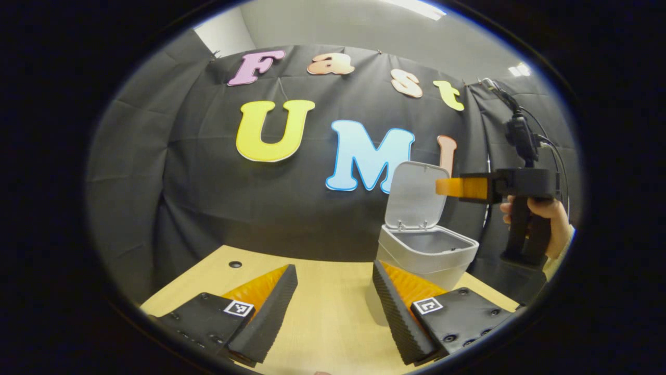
If I'm looking through this camera, how far away is the surface at (x=298, y=288)?
20.4 inches

Kindly provide the distance between the surface at (x=339, y=303) and the surface at (x=241, y=114).
40.5 inches

The surface at (x=241, y=199) from the surface at (x=208, y=110), distance?
25.4 inches

How far does the surface at (x=339, y=303) lie from the point of view of this shot?
17.6 inches

How far off is the surface at (x=208, y=110) from whoever took this picture?
26.1 inches

Along the viewing direction, how far away is the surface at (x=241, y=114)?
26.7 inches

Tell me the distance from the viewpoint to the surface at (x=241, y=199).
27.5 inches

